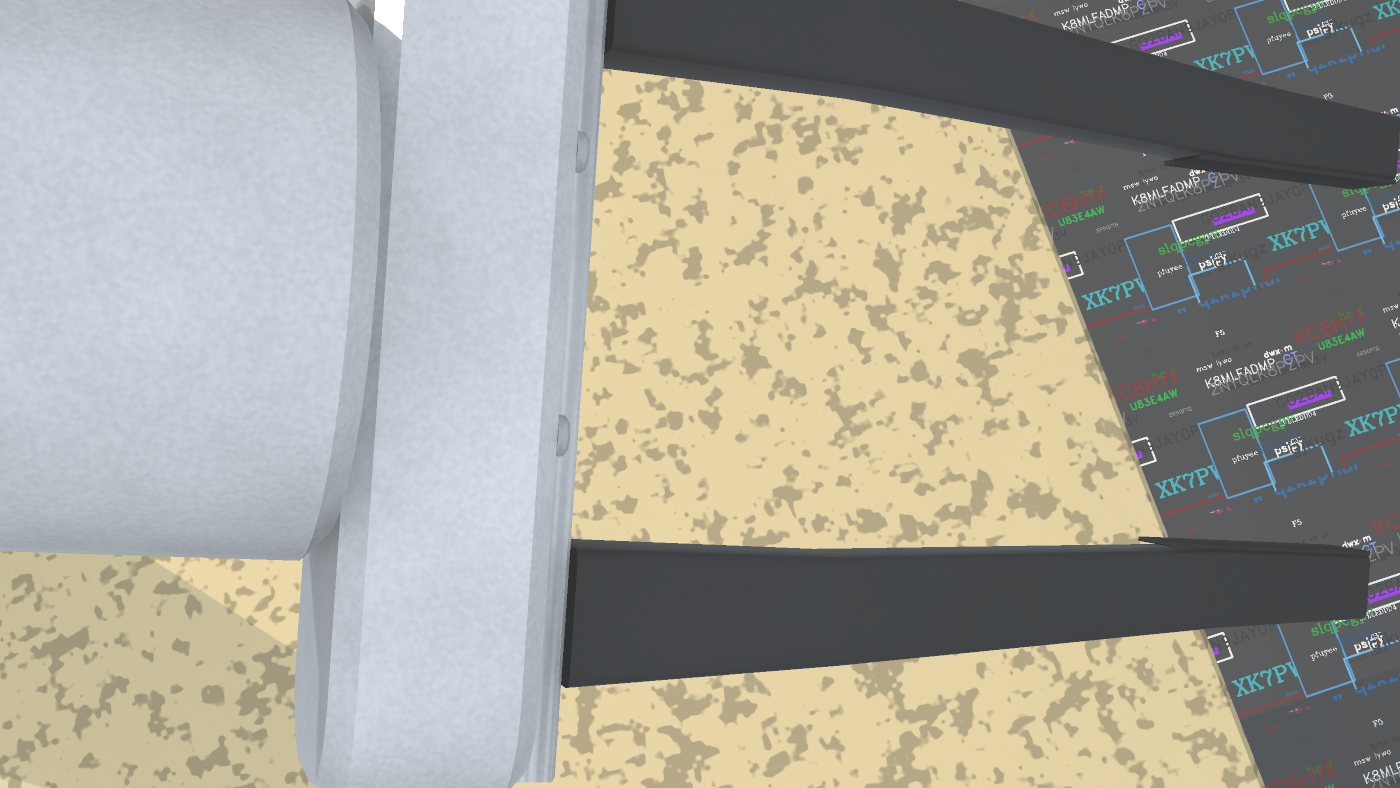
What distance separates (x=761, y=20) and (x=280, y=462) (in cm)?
8.5

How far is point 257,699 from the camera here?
47.3 cm

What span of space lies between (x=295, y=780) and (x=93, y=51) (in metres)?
0.327

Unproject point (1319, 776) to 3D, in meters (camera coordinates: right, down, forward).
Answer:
(0.452, 0.279, 1.263)

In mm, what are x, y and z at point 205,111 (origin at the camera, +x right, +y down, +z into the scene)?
(-51, -29, 177)

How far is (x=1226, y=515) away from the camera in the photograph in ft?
4.286

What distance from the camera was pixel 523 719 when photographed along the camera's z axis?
0.202 meters

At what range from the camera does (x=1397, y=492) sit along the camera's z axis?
131.1cm

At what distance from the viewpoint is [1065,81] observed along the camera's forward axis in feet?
0.784

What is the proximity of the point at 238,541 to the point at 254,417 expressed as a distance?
0.070ft

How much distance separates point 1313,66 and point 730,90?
101.5cm

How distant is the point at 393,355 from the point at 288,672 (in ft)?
0.988

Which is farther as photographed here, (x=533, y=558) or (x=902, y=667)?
(x=902, y=667)

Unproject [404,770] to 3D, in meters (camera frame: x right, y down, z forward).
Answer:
(-0.034, 0.043, 0.199)

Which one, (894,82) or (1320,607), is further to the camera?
(1320,607)

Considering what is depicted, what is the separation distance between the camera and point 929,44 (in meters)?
0.231

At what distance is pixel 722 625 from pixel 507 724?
34mm

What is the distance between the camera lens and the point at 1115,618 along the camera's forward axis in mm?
244

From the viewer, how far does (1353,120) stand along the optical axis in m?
0.256

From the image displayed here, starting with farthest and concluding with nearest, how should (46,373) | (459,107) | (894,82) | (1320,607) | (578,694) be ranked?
(578,694), (1320,607), (894,82), (459,107), (46,373)

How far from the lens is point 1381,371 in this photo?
52.46 inches

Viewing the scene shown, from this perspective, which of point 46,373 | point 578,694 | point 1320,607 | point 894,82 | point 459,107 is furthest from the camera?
point 578,694
